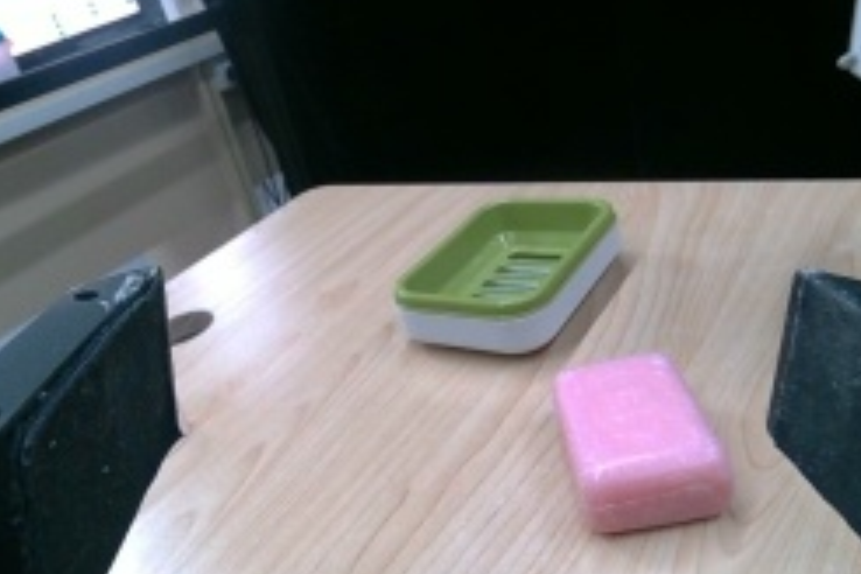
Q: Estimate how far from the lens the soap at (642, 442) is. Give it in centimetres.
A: 27.9 cm
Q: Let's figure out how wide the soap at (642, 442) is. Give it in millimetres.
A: 52 mm
